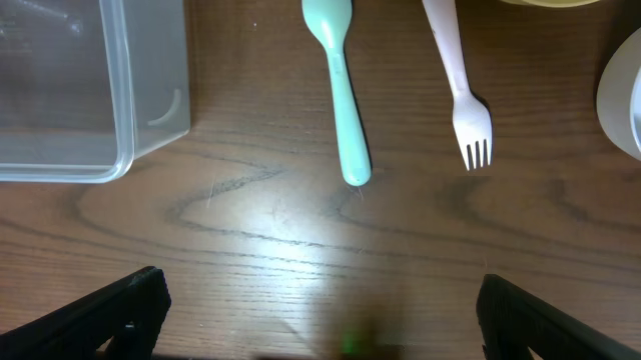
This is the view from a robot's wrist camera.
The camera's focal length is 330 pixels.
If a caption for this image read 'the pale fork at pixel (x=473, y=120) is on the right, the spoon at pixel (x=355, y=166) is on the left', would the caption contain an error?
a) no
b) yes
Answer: a) no
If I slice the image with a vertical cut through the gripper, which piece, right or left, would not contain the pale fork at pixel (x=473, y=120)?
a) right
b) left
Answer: b) left
